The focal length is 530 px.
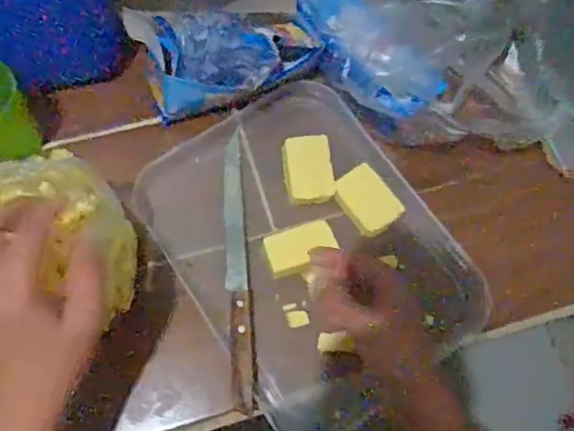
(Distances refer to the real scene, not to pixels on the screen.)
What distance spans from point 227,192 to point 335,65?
16.5cm

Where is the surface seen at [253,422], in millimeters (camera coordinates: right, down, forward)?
(-29, 180, 463)

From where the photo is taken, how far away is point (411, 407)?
0.443 metres

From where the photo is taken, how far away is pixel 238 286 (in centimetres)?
48.4

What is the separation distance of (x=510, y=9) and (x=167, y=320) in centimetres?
46.6

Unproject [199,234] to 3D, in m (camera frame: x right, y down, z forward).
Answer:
(-0.084, 0.018, 0.508)

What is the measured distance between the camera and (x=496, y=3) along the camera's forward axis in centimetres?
56.4

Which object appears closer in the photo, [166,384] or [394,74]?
[166,384]

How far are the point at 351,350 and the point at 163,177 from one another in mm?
242

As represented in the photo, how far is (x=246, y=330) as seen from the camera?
467 millimetres

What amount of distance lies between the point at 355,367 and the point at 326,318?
0.050 m

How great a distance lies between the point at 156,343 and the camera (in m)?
0.485

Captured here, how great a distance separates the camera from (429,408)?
0.436 m

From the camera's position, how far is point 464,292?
50.4 centimetres

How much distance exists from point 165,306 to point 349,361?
176mm

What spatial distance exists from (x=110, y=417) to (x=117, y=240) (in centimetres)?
15.5

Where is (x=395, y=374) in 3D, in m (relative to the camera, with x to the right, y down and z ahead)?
(0.093, 0.136, 0.462)

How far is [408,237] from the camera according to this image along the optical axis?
526 mm

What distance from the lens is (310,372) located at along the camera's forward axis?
0.481m

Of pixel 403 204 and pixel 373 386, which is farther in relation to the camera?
pixel 403 204

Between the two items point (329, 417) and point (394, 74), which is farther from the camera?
point (394, 74)
